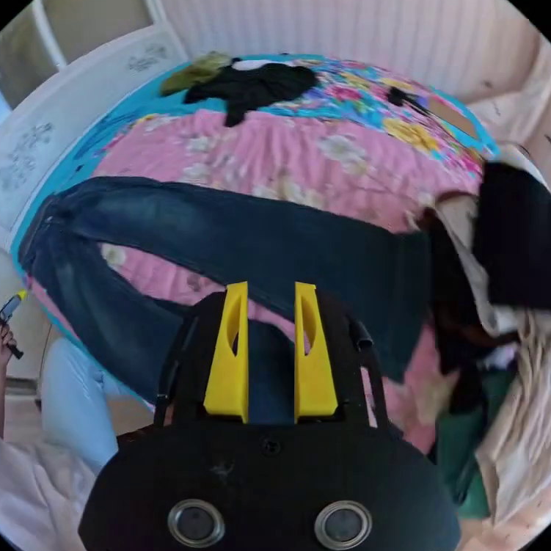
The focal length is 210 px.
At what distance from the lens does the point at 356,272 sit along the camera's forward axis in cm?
33.1

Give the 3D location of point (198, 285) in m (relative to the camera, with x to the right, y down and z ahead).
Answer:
(-0.140, 0.017, 0.360)

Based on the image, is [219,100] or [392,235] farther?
[219,100]

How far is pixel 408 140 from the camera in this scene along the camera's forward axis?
1.672 feet

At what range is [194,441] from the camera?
4.2 cm

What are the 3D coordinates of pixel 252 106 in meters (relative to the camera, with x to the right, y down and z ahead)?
(-0.079, -0.587, 0.577)

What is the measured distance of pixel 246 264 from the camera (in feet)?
1.18

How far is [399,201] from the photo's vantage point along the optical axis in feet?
1.30

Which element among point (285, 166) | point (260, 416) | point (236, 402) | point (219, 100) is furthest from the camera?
point (219, 100)

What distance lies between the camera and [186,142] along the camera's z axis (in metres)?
0.52

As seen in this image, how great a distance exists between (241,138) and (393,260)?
1.631ft

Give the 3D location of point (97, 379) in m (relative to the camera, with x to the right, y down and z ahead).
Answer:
(-0.491, 0.281, 0.397)

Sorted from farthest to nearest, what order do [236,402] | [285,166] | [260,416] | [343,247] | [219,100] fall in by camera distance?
[219,100], [285,166], [343,247], [260,416], [236,402]

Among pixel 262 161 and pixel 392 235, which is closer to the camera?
pixel 392 235

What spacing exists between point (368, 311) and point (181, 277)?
1.101 ft

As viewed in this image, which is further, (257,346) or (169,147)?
(169,147)

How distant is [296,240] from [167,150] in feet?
1.65

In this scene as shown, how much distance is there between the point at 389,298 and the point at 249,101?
0.77m

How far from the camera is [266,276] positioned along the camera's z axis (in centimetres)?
34.5

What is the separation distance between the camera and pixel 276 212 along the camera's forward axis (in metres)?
0.40

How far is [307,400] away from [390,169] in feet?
1.85

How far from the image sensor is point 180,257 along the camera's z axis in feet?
1.24

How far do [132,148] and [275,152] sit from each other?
1.741 feet
